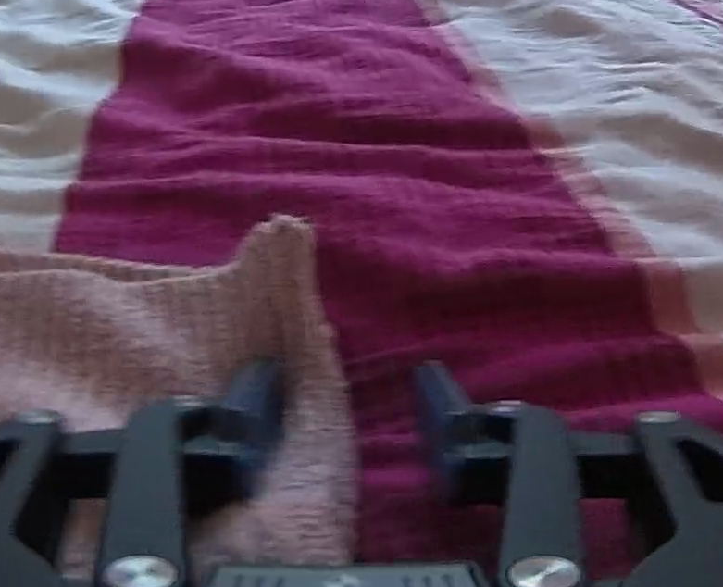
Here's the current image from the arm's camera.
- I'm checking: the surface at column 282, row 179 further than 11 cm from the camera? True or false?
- true
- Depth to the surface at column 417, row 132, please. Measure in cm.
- 27.1 cm
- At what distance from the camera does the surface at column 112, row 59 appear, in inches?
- 13.3 in
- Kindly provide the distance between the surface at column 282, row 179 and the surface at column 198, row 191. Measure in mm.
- 30 mm
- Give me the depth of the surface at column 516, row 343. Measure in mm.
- 182 mm
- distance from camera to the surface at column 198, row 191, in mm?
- 234 mm
